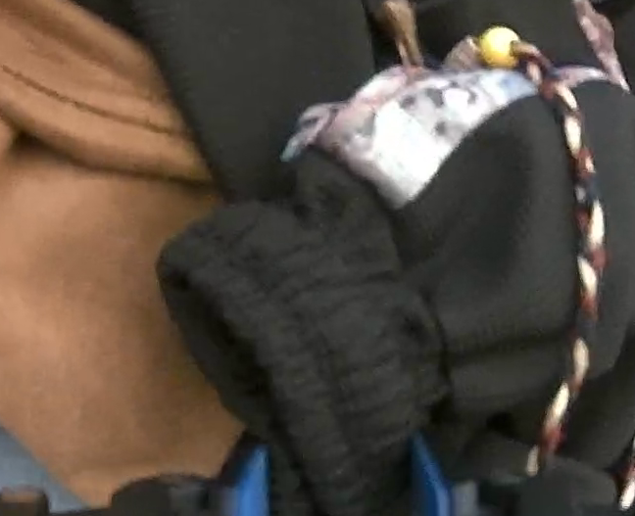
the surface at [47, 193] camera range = 6.1 inches
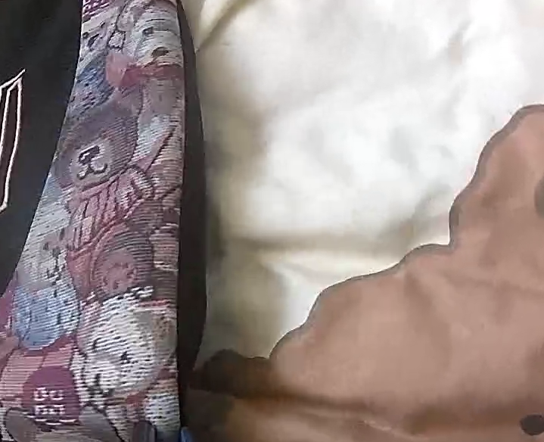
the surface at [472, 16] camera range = 7.6 inches
